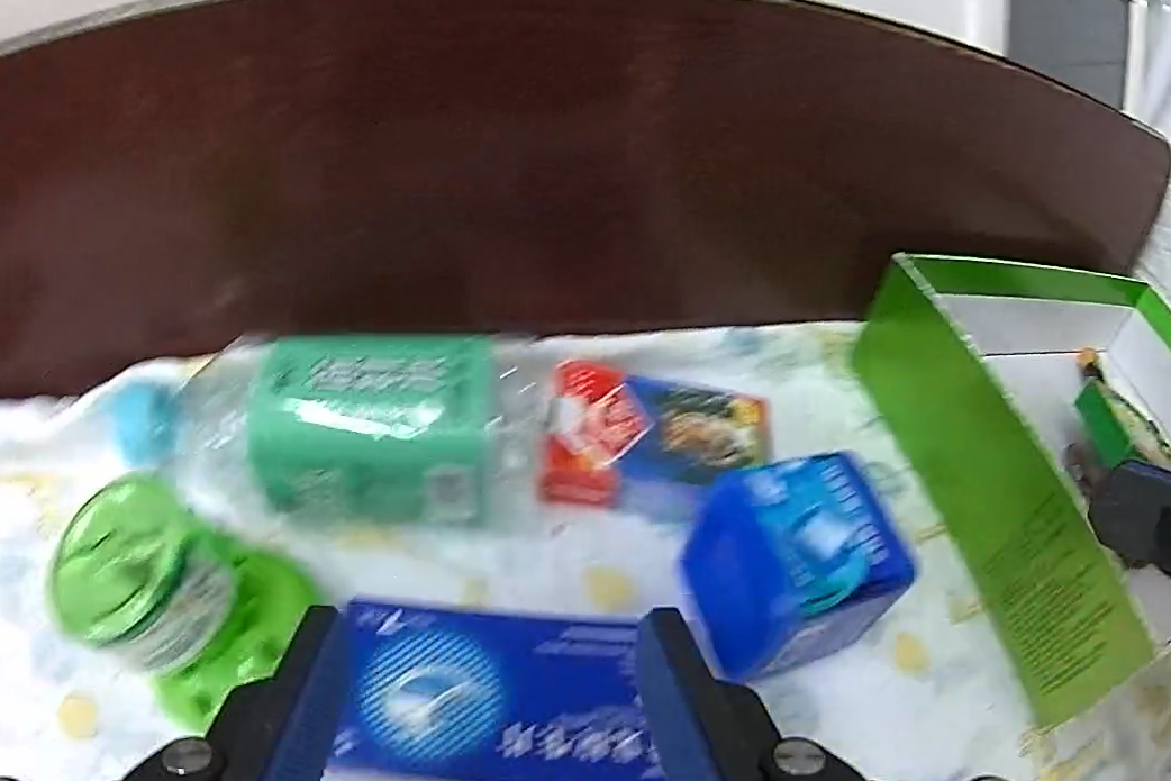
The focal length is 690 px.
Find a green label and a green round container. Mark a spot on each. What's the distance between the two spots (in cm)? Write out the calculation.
Green label: pixel (366, 424), depth ≈ 20.8 cm
Green round container: pixel (142, 581), depth ≈ 13.7 cm
Gap in the image plane ≈ 5.4 cm
Depth gap = 20.8 - 13.7 = 7.1 cm
Distance = sqrt(gap in the image plane^2 + depth gap^2) = sqrt(5.4^2 + 7.1^2) = 8.9 cm
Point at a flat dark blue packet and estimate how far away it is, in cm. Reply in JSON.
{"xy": [501, 705], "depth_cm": 18.7}
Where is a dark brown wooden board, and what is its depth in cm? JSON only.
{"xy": [411, 165], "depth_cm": 21.6}
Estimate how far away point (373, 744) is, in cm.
17.8
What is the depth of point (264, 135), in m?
0.196
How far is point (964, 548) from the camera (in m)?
0.244
